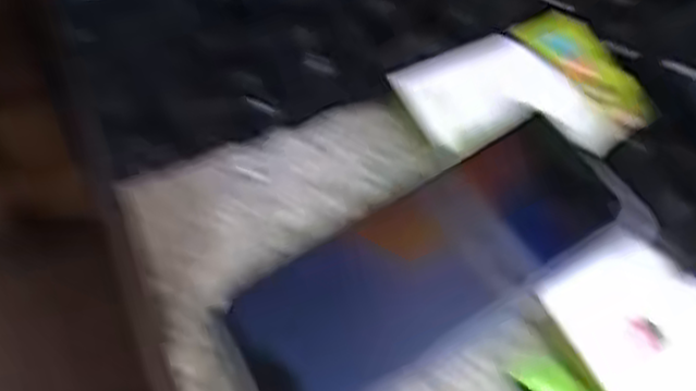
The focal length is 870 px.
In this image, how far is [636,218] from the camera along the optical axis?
321mm

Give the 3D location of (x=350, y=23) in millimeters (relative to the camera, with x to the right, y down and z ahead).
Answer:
(1, -88, 444)

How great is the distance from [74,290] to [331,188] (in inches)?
45.77

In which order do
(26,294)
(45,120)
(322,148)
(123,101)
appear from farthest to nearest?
(26,294) → (45,120) → (123,101) → (322,148)

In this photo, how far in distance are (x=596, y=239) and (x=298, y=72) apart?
178 mm

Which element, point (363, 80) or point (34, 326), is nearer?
point (363, 80)

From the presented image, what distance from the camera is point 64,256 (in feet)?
4.573

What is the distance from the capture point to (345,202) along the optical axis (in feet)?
1.220

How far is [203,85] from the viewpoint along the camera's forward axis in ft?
1.443

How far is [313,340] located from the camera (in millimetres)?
322

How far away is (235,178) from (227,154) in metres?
0.017

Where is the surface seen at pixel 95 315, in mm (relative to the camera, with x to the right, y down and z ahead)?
(-427, 203, 1476)

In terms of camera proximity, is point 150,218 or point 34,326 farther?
point 34,326

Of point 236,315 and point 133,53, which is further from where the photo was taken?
point 133,53

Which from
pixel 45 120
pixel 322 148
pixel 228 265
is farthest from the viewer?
pixel 45 120

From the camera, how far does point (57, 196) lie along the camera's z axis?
4.267 feet

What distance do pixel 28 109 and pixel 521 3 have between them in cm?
85.9

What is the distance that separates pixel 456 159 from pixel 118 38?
8.39 inches

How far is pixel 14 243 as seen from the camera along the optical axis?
4.464ft

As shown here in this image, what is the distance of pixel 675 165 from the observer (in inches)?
12.89

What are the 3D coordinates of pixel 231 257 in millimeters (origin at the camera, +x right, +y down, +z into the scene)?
(-49, 26, 364)

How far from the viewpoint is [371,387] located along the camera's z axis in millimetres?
315

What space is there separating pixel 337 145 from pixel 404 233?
0.077 m
